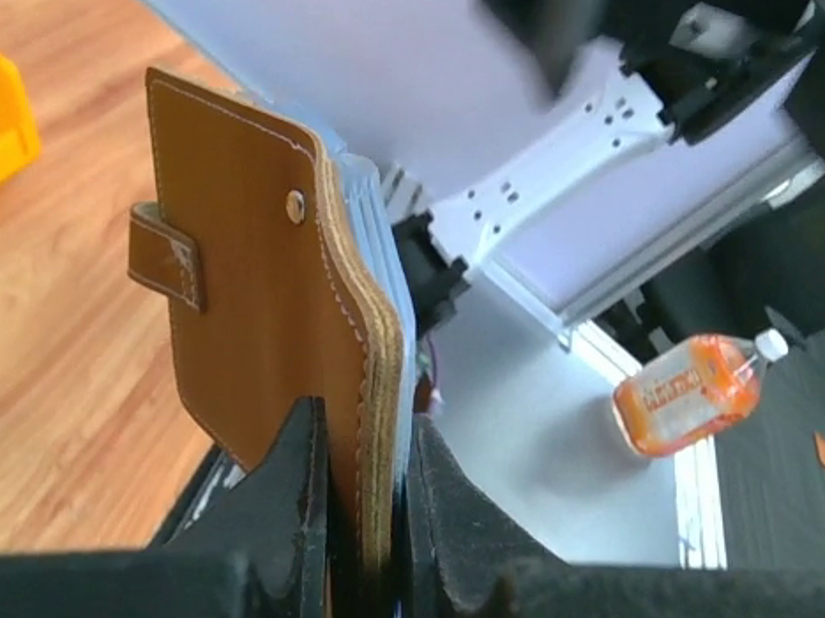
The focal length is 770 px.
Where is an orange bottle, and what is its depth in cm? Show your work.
Location: (689, 396)
Edge pixels: (620, 426), (784, 344)
Size in pixels = sqrt((784 - 620)**2 + (426 - 344)**2) = 183 px
Actual size ~ 20.0 cm
Depth = focal length * actual size / size in pixels = 770 * 20.0 / 183 = 84.2 cm
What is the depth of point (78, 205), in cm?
60.1
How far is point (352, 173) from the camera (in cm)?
13.5
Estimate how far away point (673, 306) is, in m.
2.35
